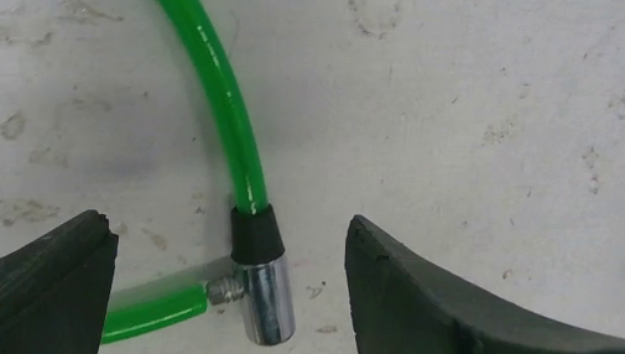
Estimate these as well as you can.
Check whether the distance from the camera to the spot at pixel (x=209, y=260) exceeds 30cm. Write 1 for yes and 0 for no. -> 0
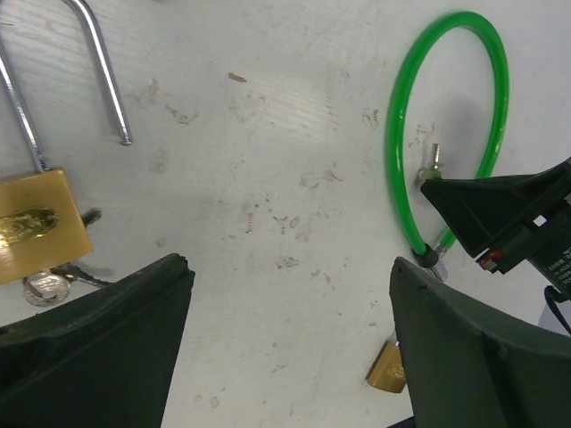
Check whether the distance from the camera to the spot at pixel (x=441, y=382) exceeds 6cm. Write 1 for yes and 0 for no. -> 1
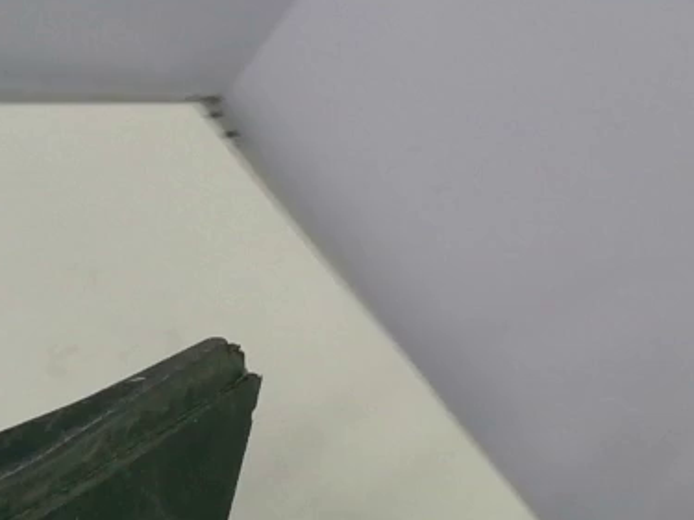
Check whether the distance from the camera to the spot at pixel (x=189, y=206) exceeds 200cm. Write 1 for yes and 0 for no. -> 0
